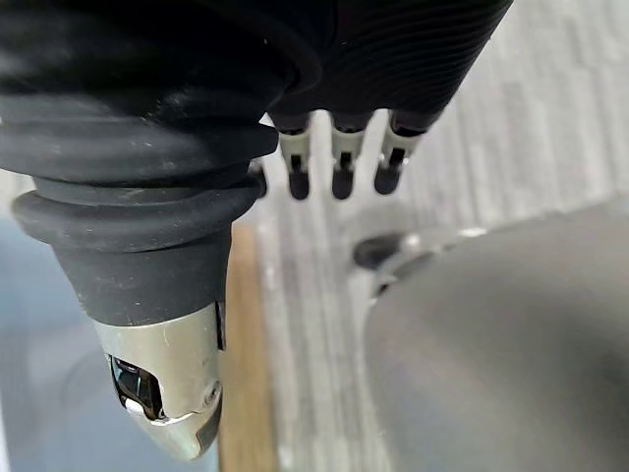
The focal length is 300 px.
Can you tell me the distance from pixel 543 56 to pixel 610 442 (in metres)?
0.703

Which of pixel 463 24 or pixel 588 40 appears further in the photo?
pixel 588 40

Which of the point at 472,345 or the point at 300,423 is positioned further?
the point at 300,423

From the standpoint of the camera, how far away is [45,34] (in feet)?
0.103

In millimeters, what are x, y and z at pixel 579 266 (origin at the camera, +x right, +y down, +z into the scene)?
(102, 7, 110)

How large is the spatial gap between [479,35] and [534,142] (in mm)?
623

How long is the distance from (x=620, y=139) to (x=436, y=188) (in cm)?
32.0

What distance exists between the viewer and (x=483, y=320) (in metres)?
0.121

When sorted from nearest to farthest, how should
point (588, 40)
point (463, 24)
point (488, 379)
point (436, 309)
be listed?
1. point (463, 24)
2. point (488, 379)
3. point (436, 309)
4. point (588, 40)

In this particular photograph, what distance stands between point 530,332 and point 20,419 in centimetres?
27.0

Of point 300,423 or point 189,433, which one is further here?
point 300,423

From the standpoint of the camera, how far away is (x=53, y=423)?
198 millimetres

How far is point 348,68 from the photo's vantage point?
6.5 cm

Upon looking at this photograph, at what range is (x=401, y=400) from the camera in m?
0.132

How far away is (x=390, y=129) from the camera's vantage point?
0.117 m

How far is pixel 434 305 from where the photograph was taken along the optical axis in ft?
0.483

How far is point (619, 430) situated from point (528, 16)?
2.432ft

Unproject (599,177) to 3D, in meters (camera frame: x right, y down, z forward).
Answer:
(0.515, -0.123, 0.517)

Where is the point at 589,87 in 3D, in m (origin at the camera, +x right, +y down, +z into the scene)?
(0.504, -0.287, 0.519)

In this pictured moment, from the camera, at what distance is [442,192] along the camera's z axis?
0.565m

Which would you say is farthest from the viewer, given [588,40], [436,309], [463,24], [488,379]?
[588,40]

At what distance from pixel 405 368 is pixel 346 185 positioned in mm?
104

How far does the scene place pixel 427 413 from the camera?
11.8 centimetres
